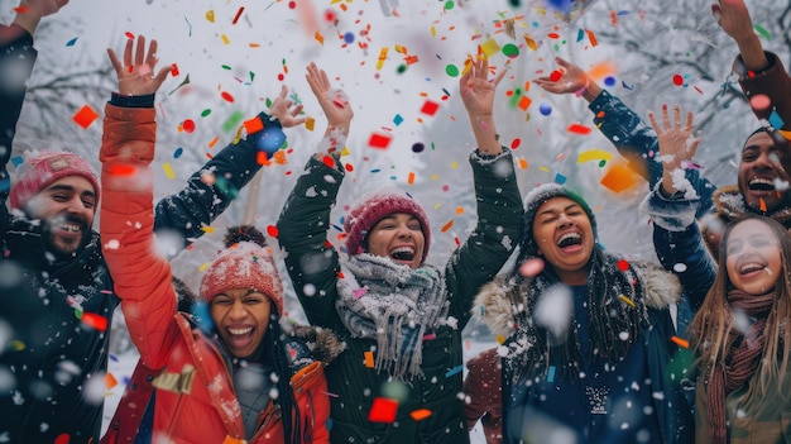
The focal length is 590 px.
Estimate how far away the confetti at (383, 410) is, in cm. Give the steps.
Edges: (369, 410), (397, 410)
Physical size: about 14.3 cm
Apparent size = 397 - 369 = 28 px
Distance from the camera = focal length * physical size / apparent size = 590 * 14.3 / 28 = 301.3 cm
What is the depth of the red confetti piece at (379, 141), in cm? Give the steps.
Edges: (368, 138), (390, 144)
Physical size: about 16.0 cm
Apparent size = sqrt((390 - 368)^2 + (144 - 138)^2) = 23 px
Distance from the camera = focal length * physical size / apparent size = 590 * 16.0 / 23 = 410.4 cm
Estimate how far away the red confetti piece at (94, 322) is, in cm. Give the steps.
Edges: (80, 318), (108, 326)
Physical size: about 14.2 cm
Apparent size = sqrt((108 - 80)^2 + (326 - 318)^2) = 29 px
Distance from the camera = focal length * physical size / apparent size = 590 * 14.2 / 29 = 288.9 cm
